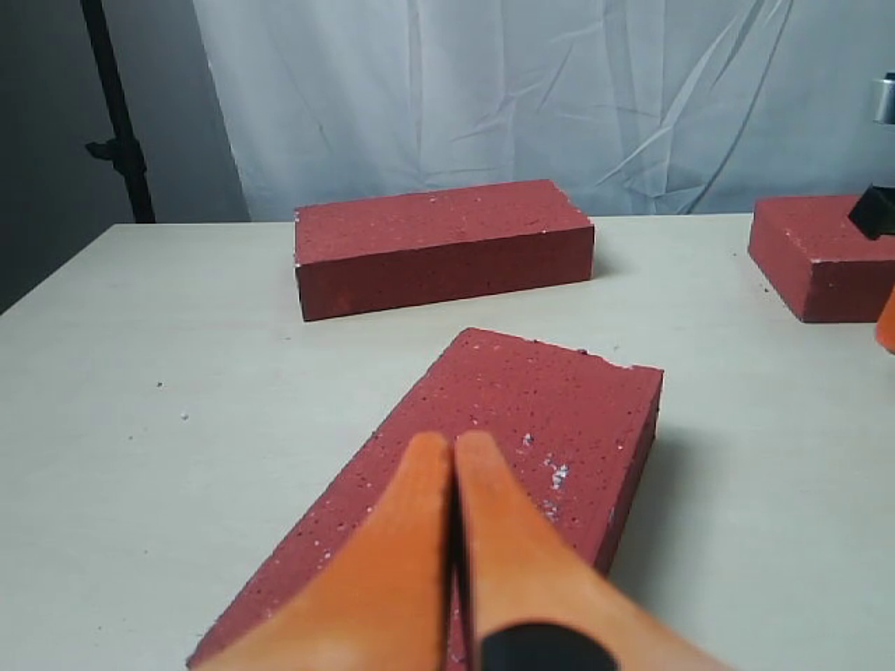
With respect to the fingers, the red brick at (831, 273) is located on the right.
